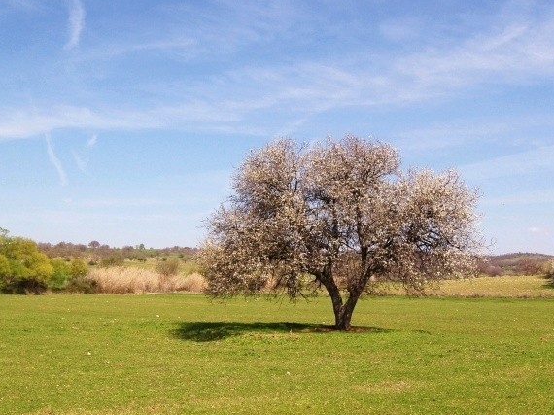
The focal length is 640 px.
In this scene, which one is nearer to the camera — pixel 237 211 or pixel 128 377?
pixel 128 377

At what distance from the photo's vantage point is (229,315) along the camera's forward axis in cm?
5613

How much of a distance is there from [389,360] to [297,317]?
30.1 meters

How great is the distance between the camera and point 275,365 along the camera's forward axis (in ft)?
82.6

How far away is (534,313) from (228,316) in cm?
2865

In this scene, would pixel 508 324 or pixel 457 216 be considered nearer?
pixel 457 216

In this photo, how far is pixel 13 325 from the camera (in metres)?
39.0

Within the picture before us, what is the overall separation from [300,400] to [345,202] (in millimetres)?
17346

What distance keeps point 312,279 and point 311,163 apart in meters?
6.71

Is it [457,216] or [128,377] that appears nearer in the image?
[128,377]

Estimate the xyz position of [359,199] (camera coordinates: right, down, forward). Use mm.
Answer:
(4423, -411, 34217)

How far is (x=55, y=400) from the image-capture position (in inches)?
732

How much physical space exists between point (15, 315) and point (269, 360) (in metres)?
28.0

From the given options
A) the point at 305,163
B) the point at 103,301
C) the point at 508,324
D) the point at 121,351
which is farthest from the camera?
the point at 103,301

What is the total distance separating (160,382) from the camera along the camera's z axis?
21656 millimetres

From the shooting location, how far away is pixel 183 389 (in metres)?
20.3

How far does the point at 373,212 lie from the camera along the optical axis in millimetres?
33983

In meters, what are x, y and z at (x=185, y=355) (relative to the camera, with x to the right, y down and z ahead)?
(-4.09, 6.61, 28.59)

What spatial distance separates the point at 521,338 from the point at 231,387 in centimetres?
2144

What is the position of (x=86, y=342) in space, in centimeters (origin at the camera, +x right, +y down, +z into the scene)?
(-967, 688, 3283)

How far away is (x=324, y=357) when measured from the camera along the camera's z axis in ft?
90.5

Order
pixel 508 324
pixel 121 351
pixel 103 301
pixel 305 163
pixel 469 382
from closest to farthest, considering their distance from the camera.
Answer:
pixel 469 382, pixel 121 351, pixel 305 163, pixel 508 324, pixel 103 301

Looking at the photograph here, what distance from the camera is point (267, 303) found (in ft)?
253
